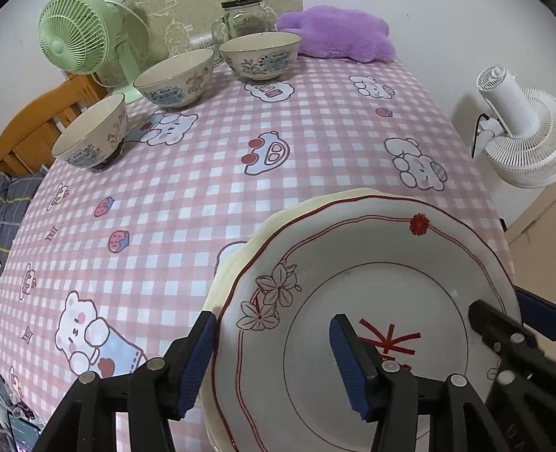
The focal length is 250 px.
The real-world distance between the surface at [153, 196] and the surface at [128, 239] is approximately 2.1 in.
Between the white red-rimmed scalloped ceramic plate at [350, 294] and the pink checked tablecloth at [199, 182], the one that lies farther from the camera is the pink checked tablecloth.
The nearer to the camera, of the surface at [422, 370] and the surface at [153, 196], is the surface at [422, 370].
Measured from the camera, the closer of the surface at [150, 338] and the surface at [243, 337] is the surface at [243, 337].
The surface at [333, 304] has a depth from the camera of 5.0 in.
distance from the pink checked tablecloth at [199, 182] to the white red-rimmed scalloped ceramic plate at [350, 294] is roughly 7.0 in
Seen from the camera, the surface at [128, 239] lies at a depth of 8.2 in.
